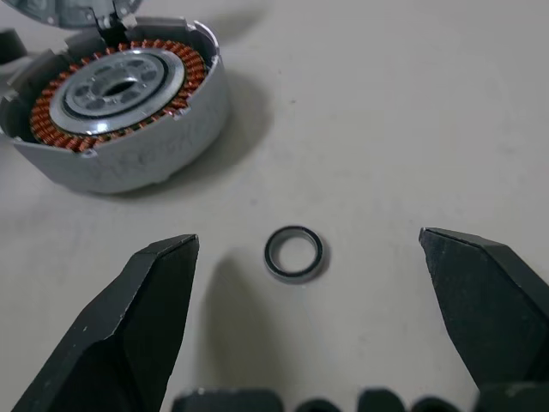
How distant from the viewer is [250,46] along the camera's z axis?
20.1 centimetres

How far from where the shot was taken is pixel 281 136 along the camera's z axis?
0.151 meters

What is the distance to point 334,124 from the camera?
15.2 centimetres

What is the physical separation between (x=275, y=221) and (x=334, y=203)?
0.075ft

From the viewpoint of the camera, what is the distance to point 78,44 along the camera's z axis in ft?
0.550

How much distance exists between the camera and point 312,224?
122 mm

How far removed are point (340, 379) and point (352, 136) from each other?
9.6 cm

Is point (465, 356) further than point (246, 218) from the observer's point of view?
No

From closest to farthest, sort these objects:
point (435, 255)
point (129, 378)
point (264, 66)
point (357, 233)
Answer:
point (129, 378) < point (435, 255) < point (357, 233) < point (264, 66)

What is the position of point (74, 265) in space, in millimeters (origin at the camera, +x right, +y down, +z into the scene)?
(-74, 24, 127)

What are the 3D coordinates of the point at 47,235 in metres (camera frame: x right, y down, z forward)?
(-0.091, 0.013, 0.138)

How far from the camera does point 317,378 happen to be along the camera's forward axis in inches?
3.67

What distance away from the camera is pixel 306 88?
17.0cm

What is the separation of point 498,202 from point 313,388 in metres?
0.091

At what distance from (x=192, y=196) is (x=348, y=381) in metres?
0.087

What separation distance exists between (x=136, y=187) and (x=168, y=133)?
0.087 feet

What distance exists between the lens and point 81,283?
12.2 centimetres

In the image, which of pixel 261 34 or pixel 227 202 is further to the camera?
pixel 261 34

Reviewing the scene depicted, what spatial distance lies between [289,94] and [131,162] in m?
0.084

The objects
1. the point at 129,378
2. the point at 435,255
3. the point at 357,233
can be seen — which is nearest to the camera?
the point at 129,378

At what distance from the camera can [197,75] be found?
0.482 feet

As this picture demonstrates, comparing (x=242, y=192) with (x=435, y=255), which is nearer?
(x=435, y=255)

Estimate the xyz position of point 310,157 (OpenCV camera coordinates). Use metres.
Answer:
(0.017, -0.019, 0.142)
